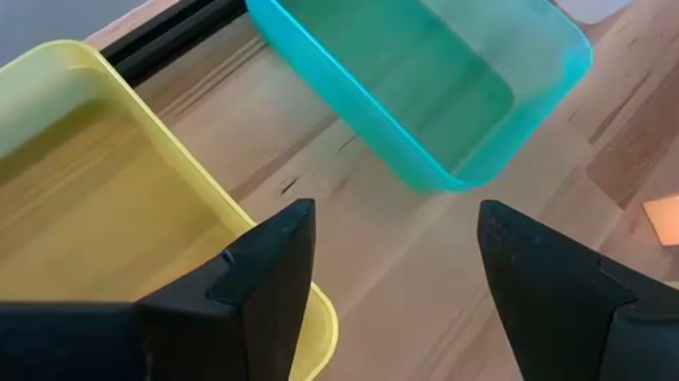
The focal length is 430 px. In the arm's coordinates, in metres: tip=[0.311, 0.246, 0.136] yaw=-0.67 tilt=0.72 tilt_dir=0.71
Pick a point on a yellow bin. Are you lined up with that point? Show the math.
Yellow bin: pixel (58, 181)
Going straight down, the gripper lands at: (342, 268)
Gap right in the picture ≈ -0.157 m
Gap up in the picture ≈ 0.043 m
Picture right, in the arm's axes = (cos(yaw), sin(yaw)) = (cos(-0.67), sin(-0.67)) = (0.784, -0.621)
Picture up, in the arm's axes = (-sin(yaw), cos(yaw)) = (0.621, 0.784)
Move = gap right * picture right + gap up * picture up = -0.157 * (0.784, -0.621) + 0.043 * (0.621, 0.784) = (-0.096, 0.131) m
New position = tip + move = (0.311, 0.246) + (-0.096, 0.131) = (0.215, 0.377) m
Length of the move = sqrt((-0.096)^2 + 0.131^2) = 0.162 m
Lined up (within 0.02 m)? 0.162 >= 0.02, so no
